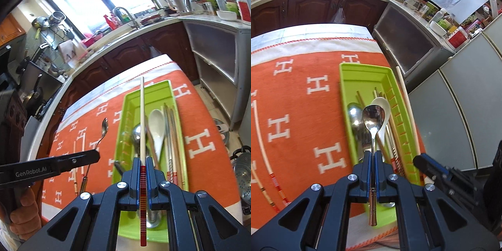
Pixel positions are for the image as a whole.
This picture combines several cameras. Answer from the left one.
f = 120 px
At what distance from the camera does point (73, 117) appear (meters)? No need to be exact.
0.56

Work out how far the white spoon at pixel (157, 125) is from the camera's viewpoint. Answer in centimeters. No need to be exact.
23

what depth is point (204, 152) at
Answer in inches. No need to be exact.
7

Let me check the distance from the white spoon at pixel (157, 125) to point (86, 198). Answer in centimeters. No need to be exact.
20

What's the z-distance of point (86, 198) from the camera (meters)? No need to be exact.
0.06

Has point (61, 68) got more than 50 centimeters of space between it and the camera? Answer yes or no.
yes

